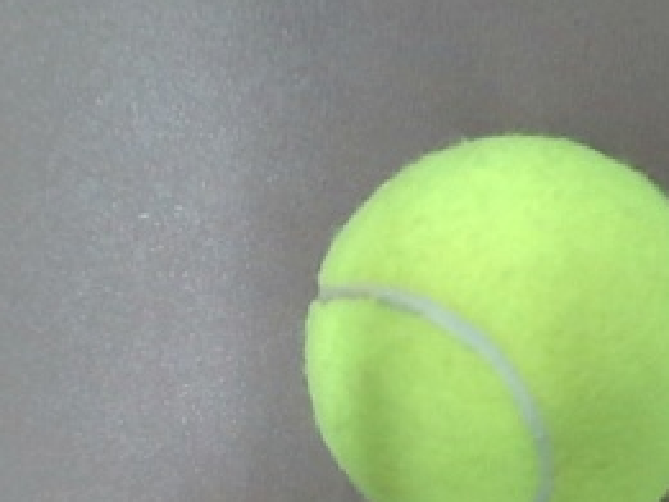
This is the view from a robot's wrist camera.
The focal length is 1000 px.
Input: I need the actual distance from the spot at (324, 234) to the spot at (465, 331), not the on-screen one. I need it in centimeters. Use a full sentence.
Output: The actual distance between the spot at (324, 234) and the spot at (465, 331) is close to 6.2 centimetres.
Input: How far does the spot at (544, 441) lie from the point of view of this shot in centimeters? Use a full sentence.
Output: As far as I can tell, the spot at (544, 441) is 12.0 centimetres from the camera.
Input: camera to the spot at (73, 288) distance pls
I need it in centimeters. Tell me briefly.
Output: The depth of the spot at (73, 288) is 17.6 centimetres.
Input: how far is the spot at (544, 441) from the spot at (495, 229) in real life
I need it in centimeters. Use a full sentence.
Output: Taking depth into account, the spot at (495, 229) and the spot at (544, 441) are 2.7 centimetres apart.
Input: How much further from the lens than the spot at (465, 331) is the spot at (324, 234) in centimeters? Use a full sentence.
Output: With the spot at (465, 331) set to zero depth, the spot at (324, 234) sits at 5.9 centimetres.
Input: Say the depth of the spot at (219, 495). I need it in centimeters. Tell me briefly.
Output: The camera depth at the spot at (219, 495) is 17.5 centimetres.
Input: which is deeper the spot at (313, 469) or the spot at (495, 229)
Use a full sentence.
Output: Of the spot at (313, 469) and the spot at (495, 229), the more distant from the viewpoint is the spot at (313, 469).
